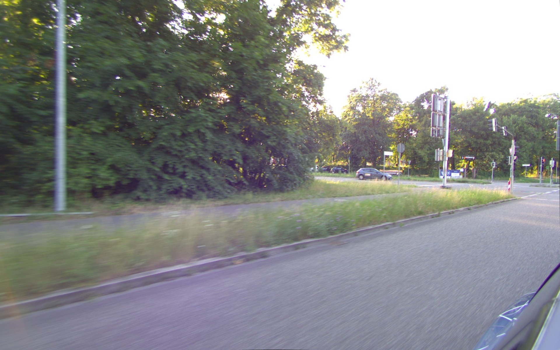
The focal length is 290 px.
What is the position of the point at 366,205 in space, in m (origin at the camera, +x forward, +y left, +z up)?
(8.63, -2.68, -0.98)

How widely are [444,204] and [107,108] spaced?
12.2 m

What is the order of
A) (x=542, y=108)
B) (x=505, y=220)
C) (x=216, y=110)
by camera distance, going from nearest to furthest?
(x=505, y=220) → (x=216, y=110) → (x=542, y=108)

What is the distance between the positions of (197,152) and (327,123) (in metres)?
12.2

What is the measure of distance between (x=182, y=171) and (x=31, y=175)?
421 centimetres

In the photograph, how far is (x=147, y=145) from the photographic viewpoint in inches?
393

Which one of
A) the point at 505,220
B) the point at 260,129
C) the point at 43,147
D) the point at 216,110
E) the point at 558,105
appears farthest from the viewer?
the point at 558,105

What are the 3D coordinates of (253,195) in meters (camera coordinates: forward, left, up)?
(11.94, 0.93, -0.94)

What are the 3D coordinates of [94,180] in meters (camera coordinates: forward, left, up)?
(8.41, 5.27, -0.25)

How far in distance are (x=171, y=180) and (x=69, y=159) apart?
2.87 metres

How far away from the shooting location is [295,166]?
16.3 metres

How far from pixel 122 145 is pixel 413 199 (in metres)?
9.59

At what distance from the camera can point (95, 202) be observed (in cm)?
865

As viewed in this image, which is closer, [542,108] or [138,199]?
[138,199]

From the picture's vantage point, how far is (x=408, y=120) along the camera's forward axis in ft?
231

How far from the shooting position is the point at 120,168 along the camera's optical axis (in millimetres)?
8886

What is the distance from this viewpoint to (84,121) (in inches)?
349

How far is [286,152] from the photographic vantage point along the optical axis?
14080 mm

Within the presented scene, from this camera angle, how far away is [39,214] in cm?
705

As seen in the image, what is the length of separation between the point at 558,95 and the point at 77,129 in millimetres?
94866

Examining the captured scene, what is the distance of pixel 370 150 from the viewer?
53268 mm

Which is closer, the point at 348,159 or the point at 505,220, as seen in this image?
the point at 505,220
